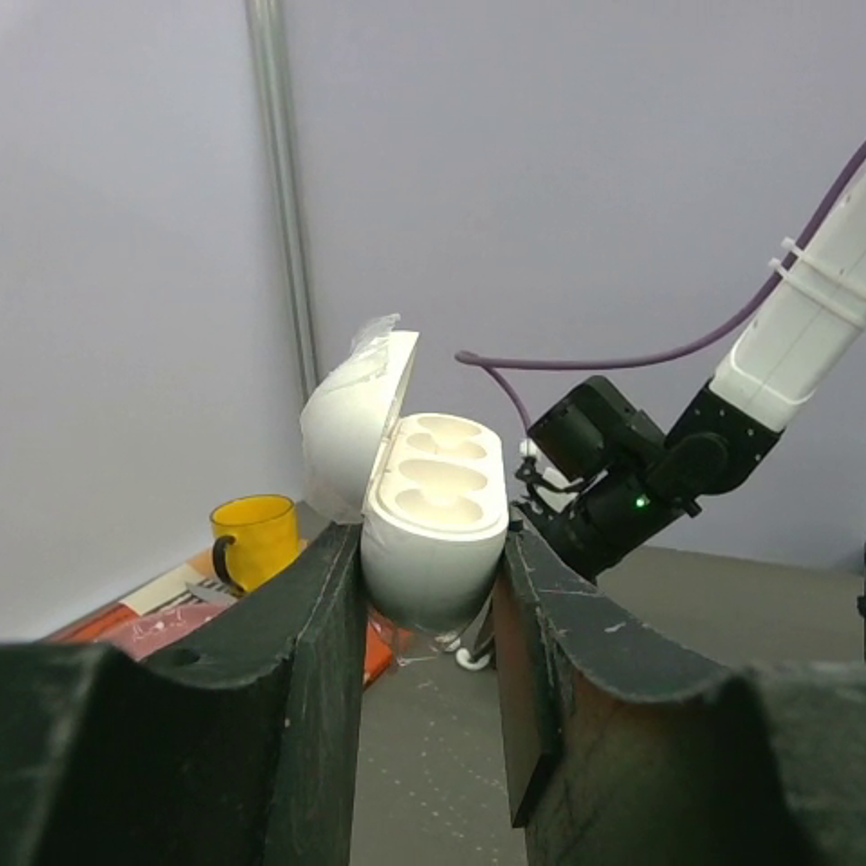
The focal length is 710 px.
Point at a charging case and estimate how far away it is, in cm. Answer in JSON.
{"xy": [419, 479], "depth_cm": 12.6}
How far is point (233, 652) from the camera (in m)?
0.08
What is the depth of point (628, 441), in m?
0.48
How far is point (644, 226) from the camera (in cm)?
76.3
